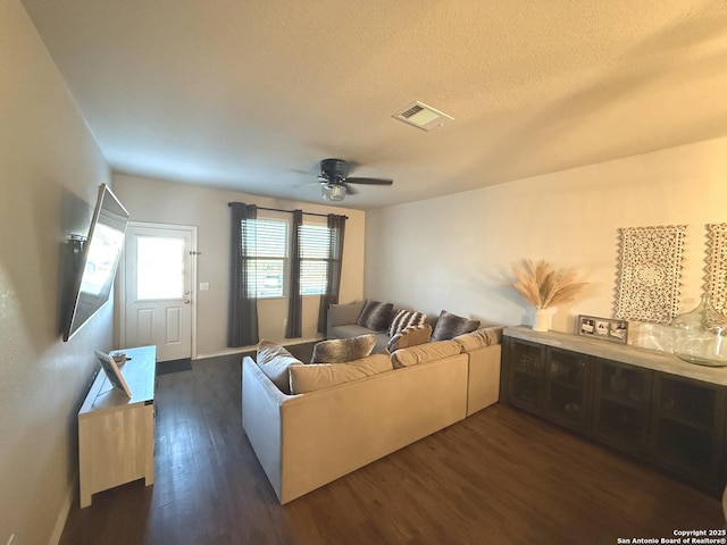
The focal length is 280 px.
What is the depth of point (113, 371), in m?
1.978
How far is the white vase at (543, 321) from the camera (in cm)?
299.6
